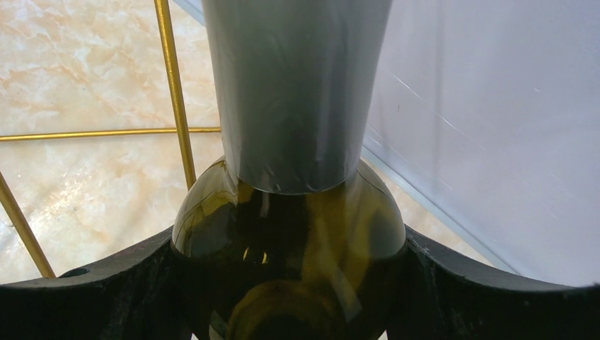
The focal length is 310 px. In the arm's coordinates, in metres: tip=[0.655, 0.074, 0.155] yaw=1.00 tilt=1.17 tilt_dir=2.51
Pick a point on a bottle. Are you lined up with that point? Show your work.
Bottle: pixel (288, 244)
Going straight down, the gripper lands at: (292, 214)
Error right in the picture ≈ -0.010 m
Error up in the picture ≈ -0.020 m
Picture right, in the arm's axes = (cos(yaw), sin(yaw)) = (cos(1.00), sin(1.00)) = (0.540, 0.841)
Picture up, in the arm's axes = (-sin(yaw), cos(yaw)) = (-0.841, 0.540)
Move = error right * picture right + error up * picture up = -0.010 * (0.540, 0.841) + (-0.020) * (-0.841, 0.540) = (0.011, -0.019) m
New position = tip + move = (0.655, 0.074) + (0.011, -0.019) = (0.666, 0.055) m
Distance to move = sqrt(0.011^2 + (-0.019)^2) = 0.022 m
Lined up (within 0.02 m)? 0.022 >= 0.02, so no
